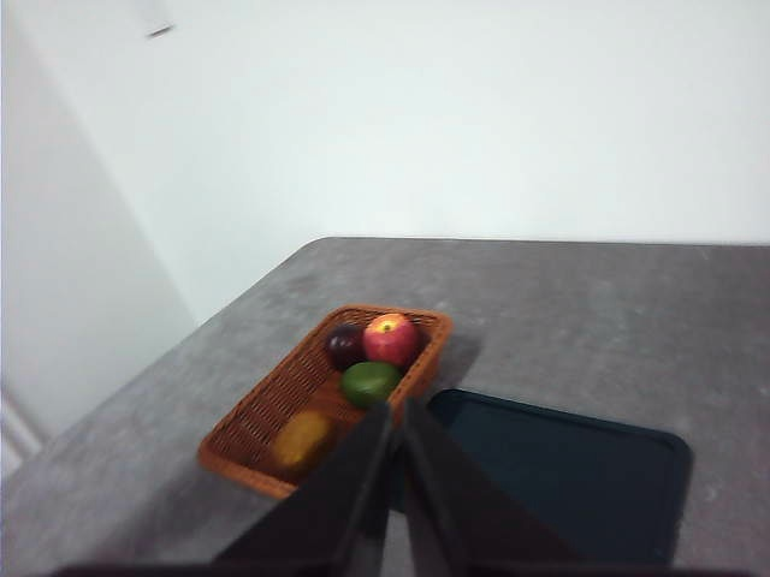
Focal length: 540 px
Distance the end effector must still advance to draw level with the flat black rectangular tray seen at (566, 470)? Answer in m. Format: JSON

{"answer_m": 0.304}

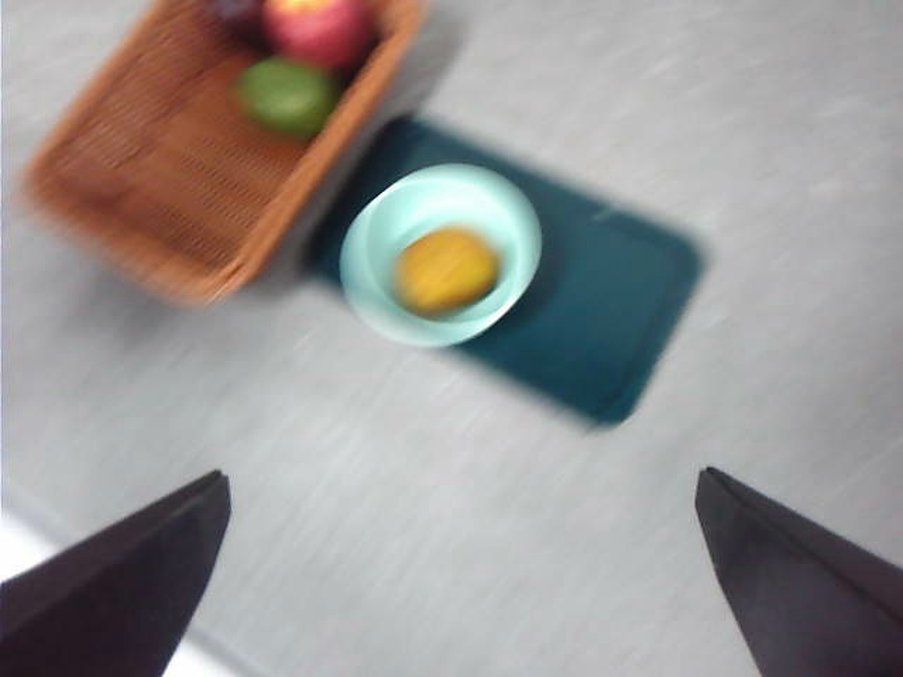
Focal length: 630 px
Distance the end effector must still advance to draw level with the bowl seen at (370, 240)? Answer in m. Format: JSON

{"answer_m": 0.324}

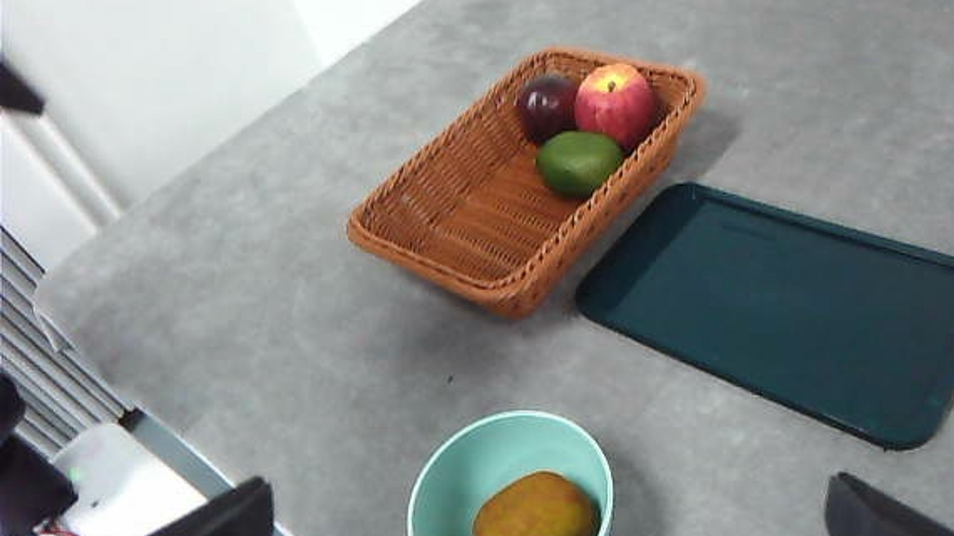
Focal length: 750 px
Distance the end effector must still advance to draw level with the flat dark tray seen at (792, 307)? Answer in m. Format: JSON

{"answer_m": 0.399}

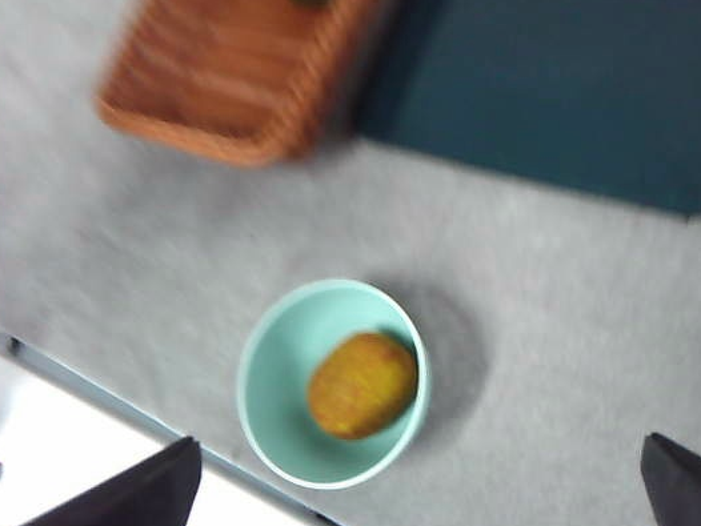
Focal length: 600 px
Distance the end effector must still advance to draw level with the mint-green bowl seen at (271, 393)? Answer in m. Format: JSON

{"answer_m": 0.229}

